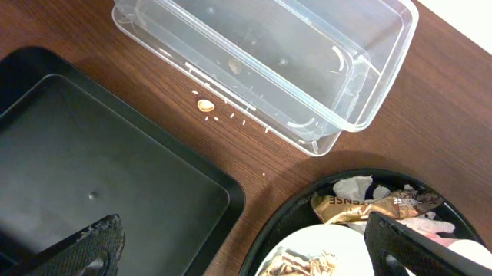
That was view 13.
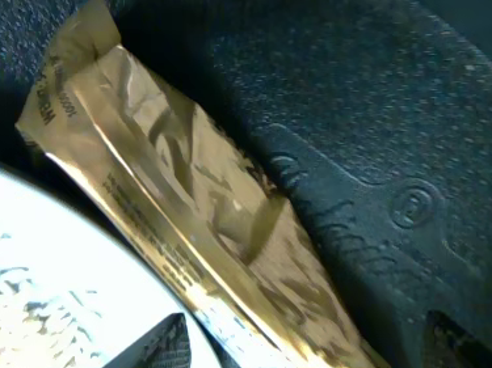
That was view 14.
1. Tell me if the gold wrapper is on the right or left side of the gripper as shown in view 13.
Right
